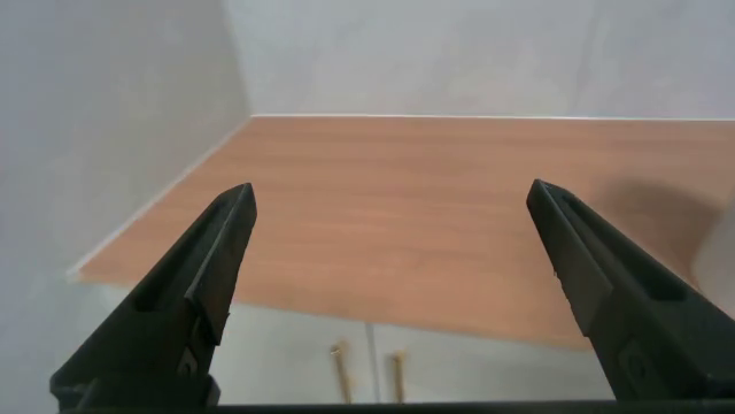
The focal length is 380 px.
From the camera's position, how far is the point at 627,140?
0.78 m

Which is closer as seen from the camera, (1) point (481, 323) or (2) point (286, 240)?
(1) point (481, 323)

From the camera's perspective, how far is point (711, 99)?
0.78 m

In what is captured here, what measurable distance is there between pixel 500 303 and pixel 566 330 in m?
0.07

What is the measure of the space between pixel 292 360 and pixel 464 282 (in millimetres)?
299

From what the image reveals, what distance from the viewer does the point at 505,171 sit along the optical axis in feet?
2.29

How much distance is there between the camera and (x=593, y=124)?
84.8 centimetres

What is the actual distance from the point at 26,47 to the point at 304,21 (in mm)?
524

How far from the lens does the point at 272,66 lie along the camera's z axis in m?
0.93

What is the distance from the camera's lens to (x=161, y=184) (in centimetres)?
74.0

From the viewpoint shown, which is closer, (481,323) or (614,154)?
(481,323)

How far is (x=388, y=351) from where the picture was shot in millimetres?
508

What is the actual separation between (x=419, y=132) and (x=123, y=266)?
63.3 centimetres

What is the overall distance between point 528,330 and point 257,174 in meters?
0.56

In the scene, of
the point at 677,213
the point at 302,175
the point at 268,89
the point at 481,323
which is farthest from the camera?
the point at 268,89

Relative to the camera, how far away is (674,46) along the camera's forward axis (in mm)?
741

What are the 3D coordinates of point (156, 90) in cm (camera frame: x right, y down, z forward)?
(-40.6, -23.3, 70.7)

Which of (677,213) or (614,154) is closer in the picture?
(677,213)

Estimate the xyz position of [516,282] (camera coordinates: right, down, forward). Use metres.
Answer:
(0.185, 0.088, 0.470)

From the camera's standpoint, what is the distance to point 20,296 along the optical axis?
512mm

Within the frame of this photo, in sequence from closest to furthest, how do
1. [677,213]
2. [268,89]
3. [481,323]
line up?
[481,323], [677,213], [268,89]

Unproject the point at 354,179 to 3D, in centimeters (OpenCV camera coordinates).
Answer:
(-2.7, -6.1, 70.6)

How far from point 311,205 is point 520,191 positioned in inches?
13.97
